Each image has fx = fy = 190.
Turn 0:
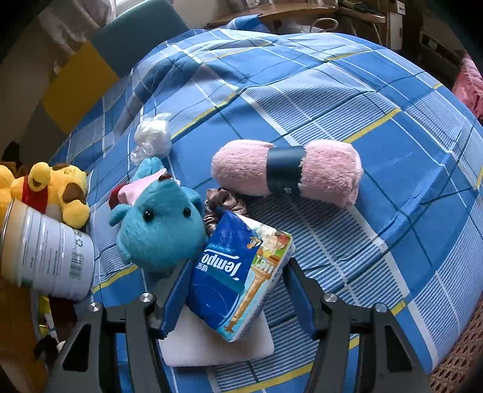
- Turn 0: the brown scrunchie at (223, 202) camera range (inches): 5.9
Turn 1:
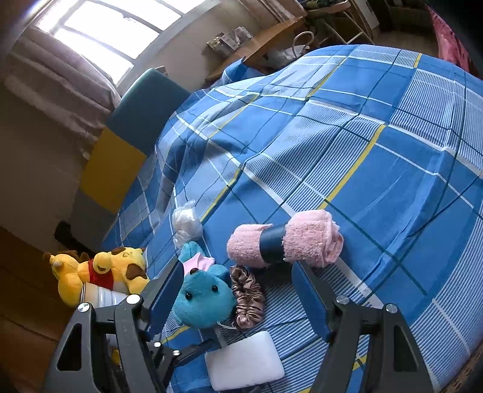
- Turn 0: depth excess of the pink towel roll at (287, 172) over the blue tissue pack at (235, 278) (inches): 1.1
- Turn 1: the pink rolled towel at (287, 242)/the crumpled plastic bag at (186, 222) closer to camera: pink rolled towel
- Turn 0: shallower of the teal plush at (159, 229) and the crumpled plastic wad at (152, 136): teal plush
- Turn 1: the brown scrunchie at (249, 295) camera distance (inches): 7.5
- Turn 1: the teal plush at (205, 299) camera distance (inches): 7.0
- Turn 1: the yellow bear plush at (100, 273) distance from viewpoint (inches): 11.7
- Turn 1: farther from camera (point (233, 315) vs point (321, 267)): point (233, 315)
